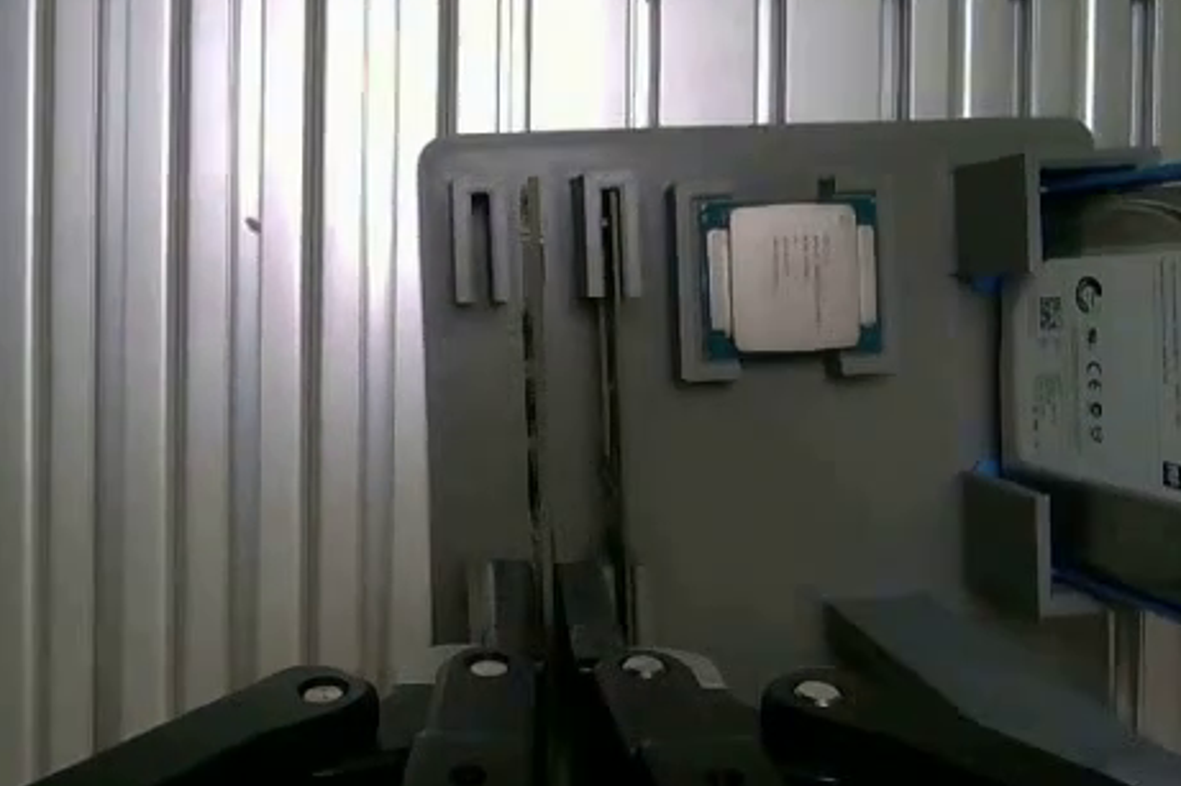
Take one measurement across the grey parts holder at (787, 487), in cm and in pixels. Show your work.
Actual size ≈ 17.3 cm
Opposite edges: (428, 420), (994, 404)
Apparent size = sqrt((994 - 428)^2 + (420 - 404)^2) = 566 px
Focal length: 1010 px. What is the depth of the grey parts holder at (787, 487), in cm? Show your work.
Distance = focal length * actual size / apparent size = 1010 * 17.3 / 566 = 30.9 cm
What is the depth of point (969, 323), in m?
0.306
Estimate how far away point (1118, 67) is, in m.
0.315
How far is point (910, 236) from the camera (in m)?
0.305
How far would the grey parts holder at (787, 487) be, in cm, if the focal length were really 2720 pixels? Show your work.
Distance = focal length * actual size / apparent size = 2720 * 17.3 / 566 = 83.1 cm
